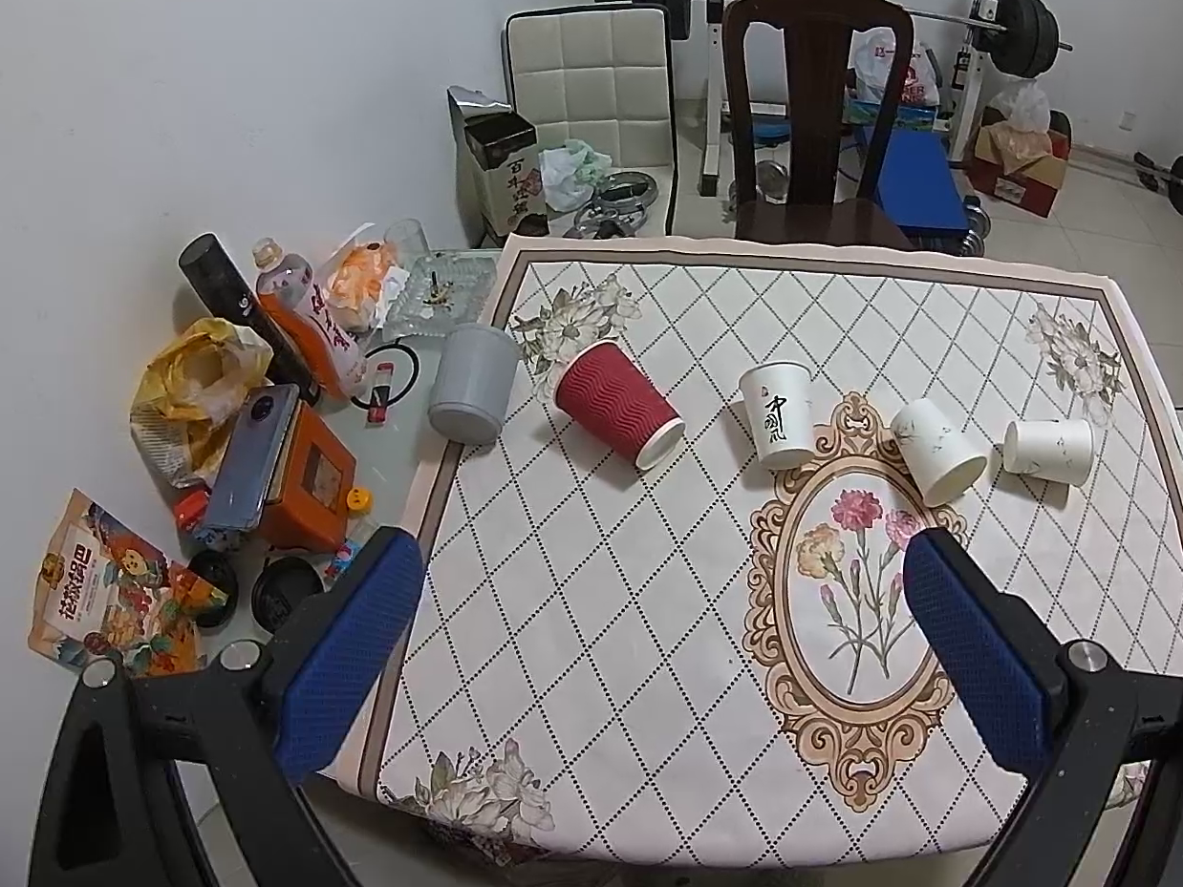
If I put my fingers on the right side of the white printed cup at (777, 416), from the camera's view, are they between the white printed cup at (777, 416) and the grey cup at (471, 383)? No
If you stood behind the lens, would the white printed cup at (777, 416) be on your right compared to the grey cup at (471, 383)? Yes
